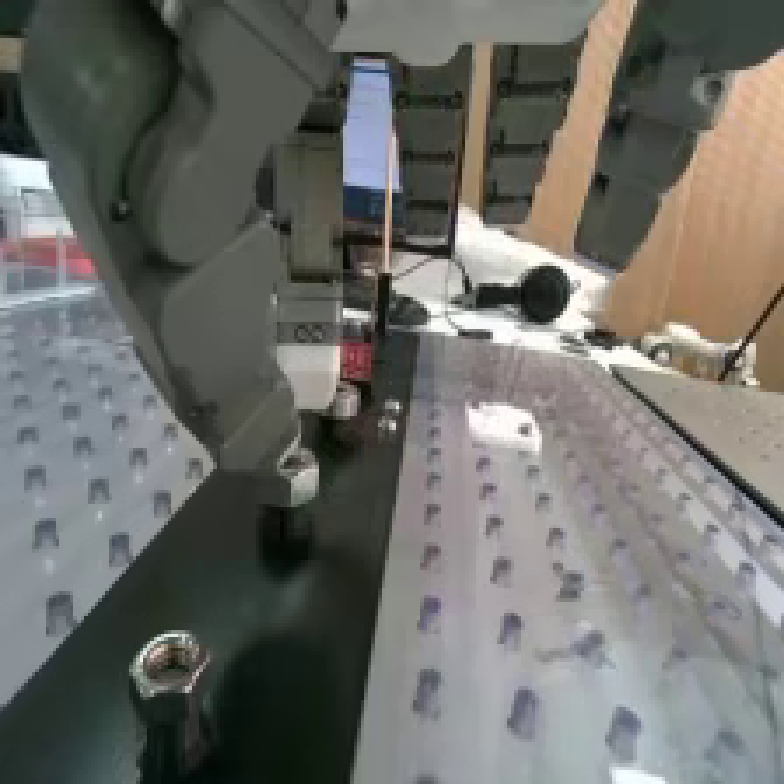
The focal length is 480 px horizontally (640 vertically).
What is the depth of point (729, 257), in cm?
249.3
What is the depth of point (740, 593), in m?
0.166
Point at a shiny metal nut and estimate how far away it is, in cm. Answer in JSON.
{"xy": [166, 677], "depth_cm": 8.4}
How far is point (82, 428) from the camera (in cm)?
20.9
